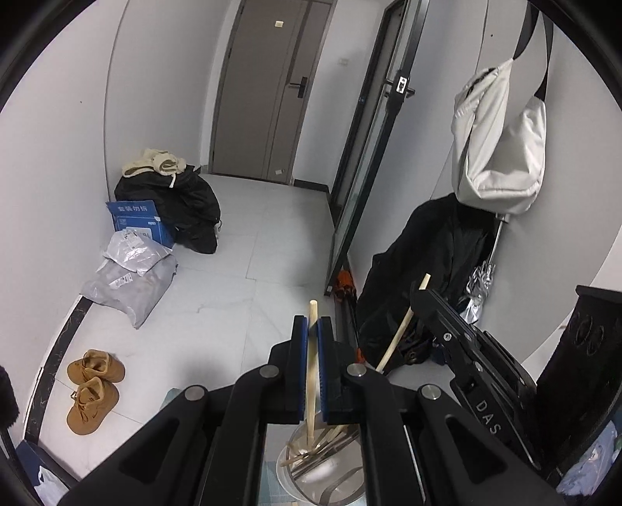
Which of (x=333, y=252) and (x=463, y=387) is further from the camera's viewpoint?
(x=333, y=252)

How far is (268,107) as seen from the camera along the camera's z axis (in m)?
1.83

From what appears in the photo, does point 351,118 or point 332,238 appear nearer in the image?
point 332,238

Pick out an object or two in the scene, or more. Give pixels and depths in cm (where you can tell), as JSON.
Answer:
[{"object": "shiny metal holder", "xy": [286, 473]}, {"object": "black coat", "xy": [428, 265], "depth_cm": 39.7}, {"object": "blue box", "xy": [136, 220], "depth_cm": 89.9}, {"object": "white bag", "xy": [497, 136], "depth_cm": 26.2}, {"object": "grey door", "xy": [272, 97], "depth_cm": 177.1}, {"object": "pale wooden chopstick", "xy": [313, 308]}]

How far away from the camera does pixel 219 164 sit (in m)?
2.15

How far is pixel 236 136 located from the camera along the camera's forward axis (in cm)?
198.6

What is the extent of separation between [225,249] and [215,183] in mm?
1057

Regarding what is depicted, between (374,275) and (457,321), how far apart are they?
538 millimetres

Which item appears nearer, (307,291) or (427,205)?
(427,205)

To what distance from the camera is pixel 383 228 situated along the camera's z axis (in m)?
0.95

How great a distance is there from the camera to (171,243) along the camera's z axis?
3.585ft

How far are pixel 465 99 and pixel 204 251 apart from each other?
126.9cm

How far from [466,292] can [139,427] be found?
97.1 centimetres

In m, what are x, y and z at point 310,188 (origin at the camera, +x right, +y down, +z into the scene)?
(-0.006, -0.771, 2.337)

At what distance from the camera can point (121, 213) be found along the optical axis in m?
0.84

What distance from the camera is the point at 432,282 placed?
0.39m

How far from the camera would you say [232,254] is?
4.186 ft

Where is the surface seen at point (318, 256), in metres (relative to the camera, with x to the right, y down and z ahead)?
(0.050, -0.056, 1.449)
